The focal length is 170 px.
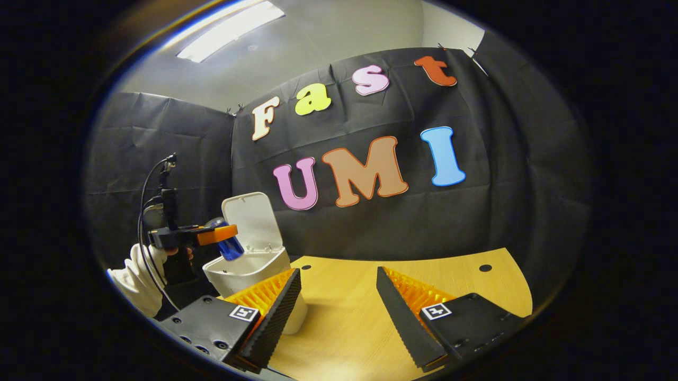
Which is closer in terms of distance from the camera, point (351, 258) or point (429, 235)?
point (429, 235)

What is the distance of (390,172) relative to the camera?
72.2 cm

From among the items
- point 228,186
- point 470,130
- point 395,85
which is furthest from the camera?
point 228,186

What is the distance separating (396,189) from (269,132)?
0.892m

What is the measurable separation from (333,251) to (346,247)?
0.266 feet

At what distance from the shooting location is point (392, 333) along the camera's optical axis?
31.2cm

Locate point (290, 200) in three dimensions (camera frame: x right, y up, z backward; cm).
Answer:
(-26.2, 4.5, -97.8)

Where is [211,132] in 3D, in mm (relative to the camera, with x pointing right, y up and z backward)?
(-965, 659, -970)

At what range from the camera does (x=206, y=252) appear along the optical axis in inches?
33.81

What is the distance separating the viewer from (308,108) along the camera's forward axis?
0.861 m

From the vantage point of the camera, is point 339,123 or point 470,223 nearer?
point 470,223

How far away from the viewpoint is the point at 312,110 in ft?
2.786

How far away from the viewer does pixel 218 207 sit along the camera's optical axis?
1015 mm

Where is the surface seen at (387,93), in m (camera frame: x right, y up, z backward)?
(0.251, 0.625, -0.651)

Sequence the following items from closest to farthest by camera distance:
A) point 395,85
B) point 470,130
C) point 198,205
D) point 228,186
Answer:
point 470,130 → point 395,85 → point 198,205 → point 228,186

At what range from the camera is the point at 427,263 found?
642 millimetres

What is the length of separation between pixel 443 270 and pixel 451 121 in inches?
27.87

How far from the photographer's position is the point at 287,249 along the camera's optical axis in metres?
1.063

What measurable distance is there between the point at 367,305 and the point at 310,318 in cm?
18.9

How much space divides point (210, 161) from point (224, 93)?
1.285 meters

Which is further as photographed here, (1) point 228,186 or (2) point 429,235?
(1) point 228,186

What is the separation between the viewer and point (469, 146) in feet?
1.772

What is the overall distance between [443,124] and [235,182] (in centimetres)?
140.2
